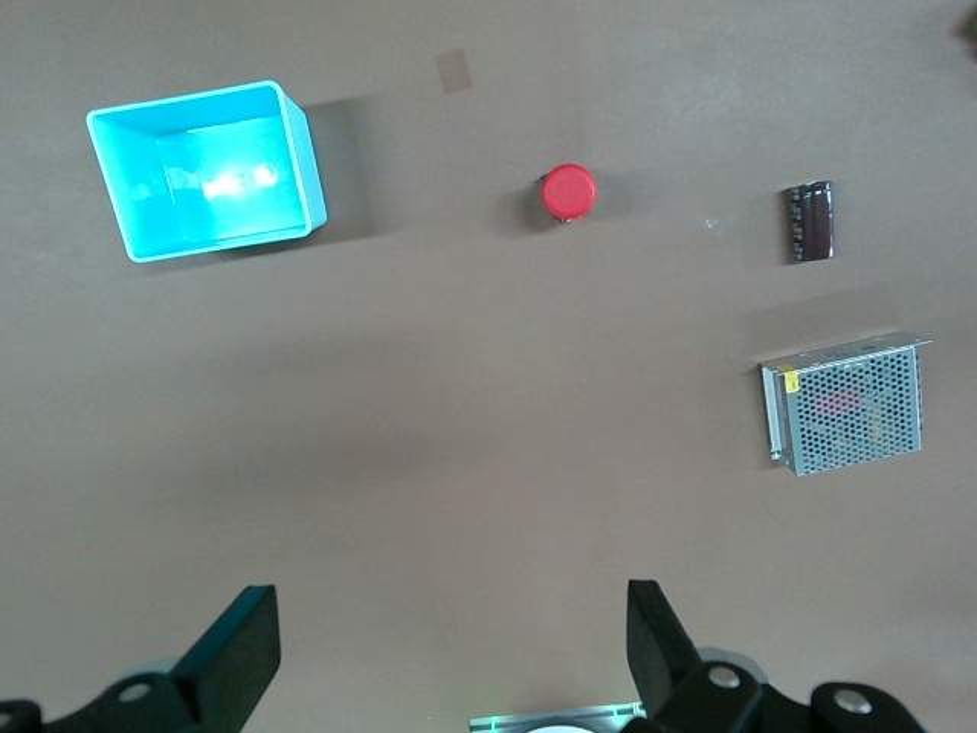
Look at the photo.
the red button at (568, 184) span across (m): 0.038
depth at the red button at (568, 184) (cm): 42.4
